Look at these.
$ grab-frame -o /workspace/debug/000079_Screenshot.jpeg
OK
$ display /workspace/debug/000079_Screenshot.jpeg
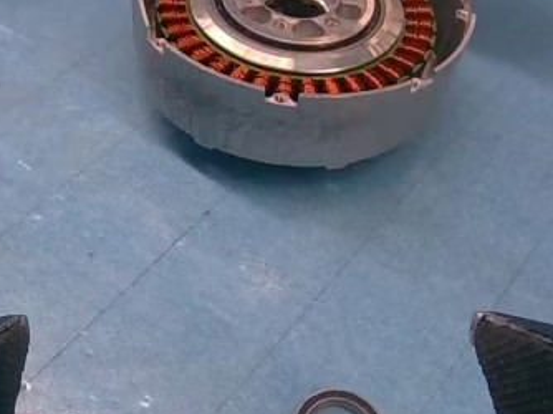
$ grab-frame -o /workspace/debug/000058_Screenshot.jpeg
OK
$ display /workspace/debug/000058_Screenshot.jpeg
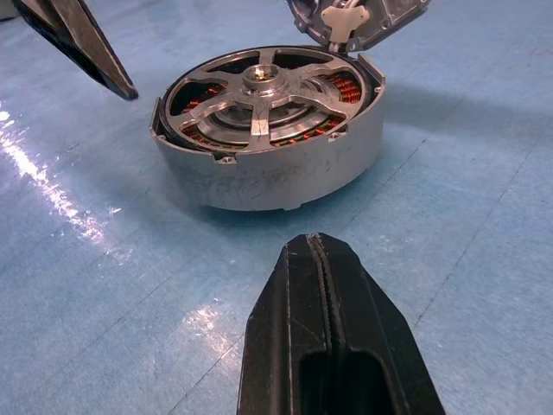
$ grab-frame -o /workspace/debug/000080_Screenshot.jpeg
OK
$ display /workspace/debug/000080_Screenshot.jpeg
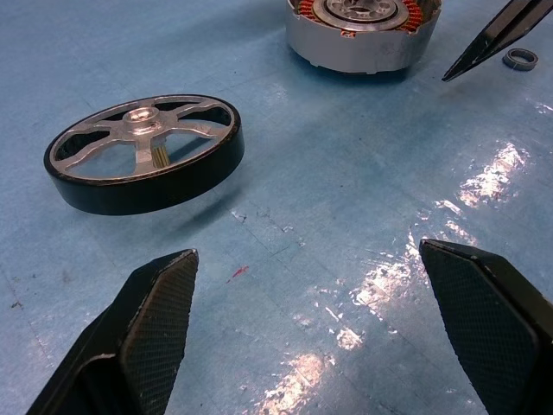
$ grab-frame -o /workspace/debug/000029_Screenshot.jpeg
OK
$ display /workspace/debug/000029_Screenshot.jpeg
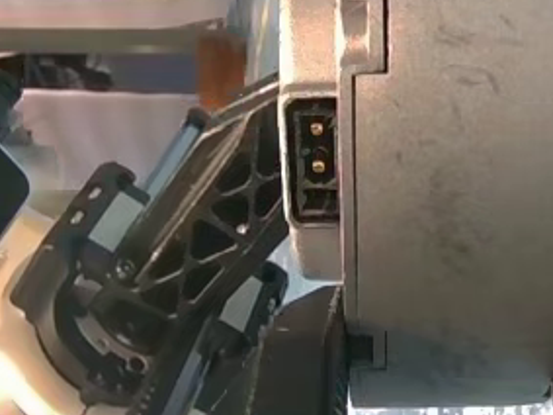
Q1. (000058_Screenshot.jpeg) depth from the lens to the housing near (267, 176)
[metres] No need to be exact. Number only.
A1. 0.12

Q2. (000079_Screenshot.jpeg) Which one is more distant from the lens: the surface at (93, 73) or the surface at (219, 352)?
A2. surface at (93, 73)

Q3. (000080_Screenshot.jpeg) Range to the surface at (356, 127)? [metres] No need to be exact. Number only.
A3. 0.19

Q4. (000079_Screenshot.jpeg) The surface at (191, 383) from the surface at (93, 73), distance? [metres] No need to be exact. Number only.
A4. 0.12

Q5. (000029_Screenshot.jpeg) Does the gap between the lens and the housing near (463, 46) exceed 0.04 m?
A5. Yes

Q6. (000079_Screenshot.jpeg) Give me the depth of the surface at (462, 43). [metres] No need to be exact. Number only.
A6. 0.20

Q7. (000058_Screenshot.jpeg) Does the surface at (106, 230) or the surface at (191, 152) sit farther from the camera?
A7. surface at (106, 230)

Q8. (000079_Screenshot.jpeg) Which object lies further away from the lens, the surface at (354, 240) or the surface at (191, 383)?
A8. surface at (354, 240)

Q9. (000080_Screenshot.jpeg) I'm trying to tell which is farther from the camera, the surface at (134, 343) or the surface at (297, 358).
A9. surface at (297, 358)

